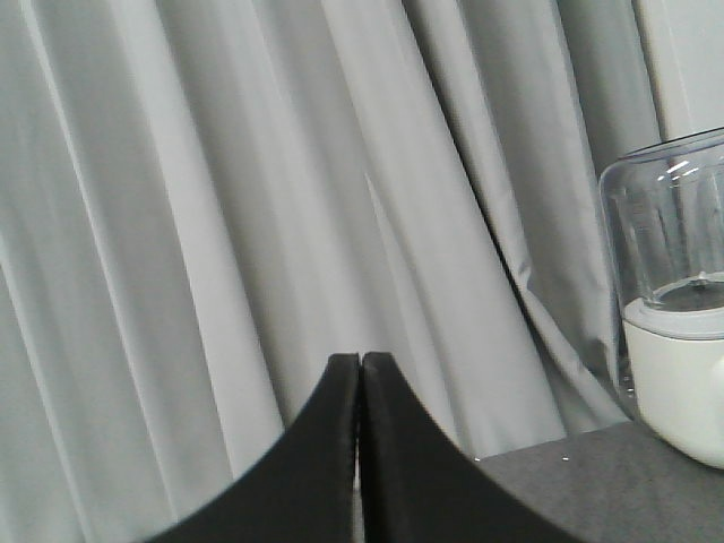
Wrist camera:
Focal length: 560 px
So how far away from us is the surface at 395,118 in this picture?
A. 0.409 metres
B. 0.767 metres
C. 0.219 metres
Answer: B.
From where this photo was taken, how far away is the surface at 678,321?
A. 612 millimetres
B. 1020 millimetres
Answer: A.
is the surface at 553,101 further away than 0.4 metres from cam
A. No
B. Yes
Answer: B.
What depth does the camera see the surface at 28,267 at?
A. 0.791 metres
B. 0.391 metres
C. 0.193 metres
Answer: A.
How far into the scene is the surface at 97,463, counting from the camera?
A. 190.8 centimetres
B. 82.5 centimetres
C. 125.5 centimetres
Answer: B.
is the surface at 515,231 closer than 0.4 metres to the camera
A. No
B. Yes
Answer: A.
